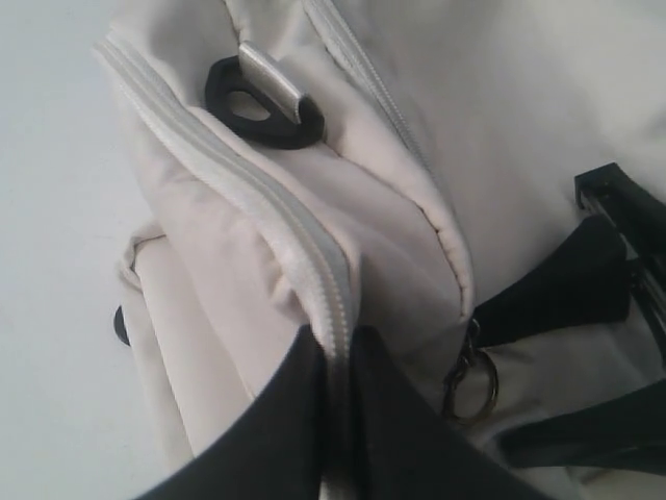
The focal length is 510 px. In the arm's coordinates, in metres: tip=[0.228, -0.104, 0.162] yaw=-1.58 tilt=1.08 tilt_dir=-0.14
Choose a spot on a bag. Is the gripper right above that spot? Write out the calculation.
Bag: pixel (465, 109)
Going straight down, the gripper lands at: (339, 363)
Offset right in the image ≈ 0.085 m
Offset up in the image ≈ 0.181 m
Image right, in the arm's axes = (cos(yaw), sin(yaw)) = (cos(-1.58), sin(-1.58)) = (-0.009, -1.000)
Image up, in the arm's axes = (-sin(yaw), cos(yaw)) = (1.000, -0.009)
Move = offset right × image right + offset up × image up = 0.085 × (-0.009, -1.000) + 0.181 × (1.000, -0.009) = (0.180, -0.087) m
New position = tip + move = (0.228, -0.104) + (0.180, -0.087) = (0.408, -0.191) m
Length of the move = √(0.180² + (-0.087)²) = 0.200 m
Lined up (within 0.02 m)? 0.200 ≥ 0.02, so no
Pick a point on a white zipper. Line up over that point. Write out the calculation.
White zipper: pixel (315, 268)
Going straight down, the gripper lands at: (339, 363)
Offset right in the image ≈ -0.011 m
Offset up in the image ≈ 0.010 m
Image right, in the arm's axes = (cos(yaw), sin(yaw)) = (cos(-1.58), sin(-1.58)) = (-0.009, -1.000)
Image up, in the arm's axes = (-sin(yaw), cos(yaw)) = (1.000, -0.009)
Move = offset right × image right + offset up × image up = -0.011 × (-0.009, -1.000) + 0.010 × (1.000, -0.009) = (0.010, 0.011) m
New position = tip + move = (0.228, -0.104) + (0.010, 0.011) = (0.238, -0.093) m
Length of the move = √(0.010² + 0.011²) = 0.015 m
Already lined up (within 0.02 m)? 0.015 < 0.02, so yes
